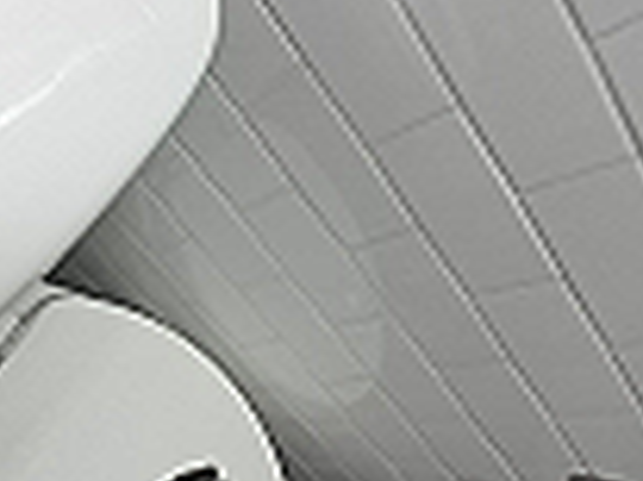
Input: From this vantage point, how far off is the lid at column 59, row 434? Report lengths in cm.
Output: 51.7 cm
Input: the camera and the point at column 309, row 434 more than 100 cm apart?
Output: no
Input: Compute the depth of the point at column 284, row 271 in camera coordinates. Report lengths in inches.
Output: 21.5 in
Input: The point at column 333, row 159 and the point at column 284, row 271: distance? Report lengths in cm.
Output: 14.8 cm
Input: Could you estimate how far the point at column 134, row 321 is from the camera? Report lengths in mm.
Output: 603 mm
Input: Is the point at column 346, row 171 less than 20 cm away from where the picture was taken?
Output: no
